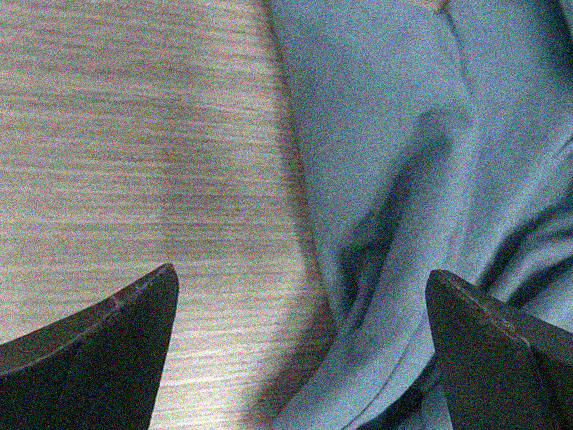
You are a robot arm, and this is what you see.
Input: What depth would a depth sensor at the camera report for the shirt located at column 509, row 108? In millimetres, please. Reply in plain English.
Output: Estimated at 215 mm.
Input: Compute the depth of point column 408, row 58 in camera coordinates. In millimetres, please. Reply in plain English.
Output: Looks like 190 mm.
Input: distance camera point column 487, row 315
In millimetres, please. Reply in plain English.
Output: The depth is 99 mm.
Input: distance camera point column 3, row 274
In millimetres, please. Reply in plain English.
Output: About 177 mm.
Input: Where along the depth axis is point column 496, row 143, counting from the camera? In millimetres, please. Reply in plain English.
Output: The depth is 216 mm.
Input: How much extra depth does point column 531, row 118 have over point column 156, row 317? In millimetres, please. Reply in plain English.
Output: 87 mm, approximately.
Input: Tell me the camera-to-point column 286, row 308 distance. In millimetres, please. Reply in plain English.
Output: Approximately 205 mm.
